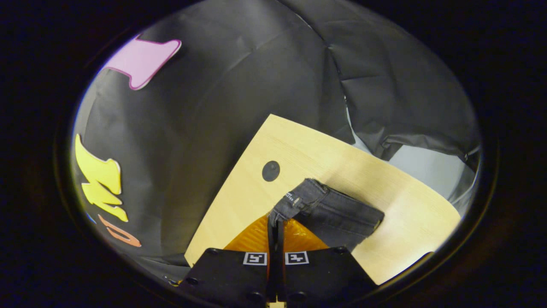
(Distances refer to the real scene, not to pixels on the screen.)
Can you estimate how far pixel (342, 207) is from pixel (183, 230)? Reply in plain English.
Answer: That's roughly 69.7 centimetres.
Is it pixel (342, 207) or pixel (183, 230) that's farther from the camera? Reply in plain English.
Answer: That's pixel (183, 230).
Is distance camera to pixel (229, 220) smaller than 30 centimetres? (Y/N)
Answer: N
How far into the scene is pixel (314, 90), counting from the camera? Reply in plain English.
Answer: Maybe 53.4 centimetres.
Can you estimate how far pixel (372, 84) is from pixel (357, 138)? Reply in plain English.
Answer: It's about 49.8 centimetres.
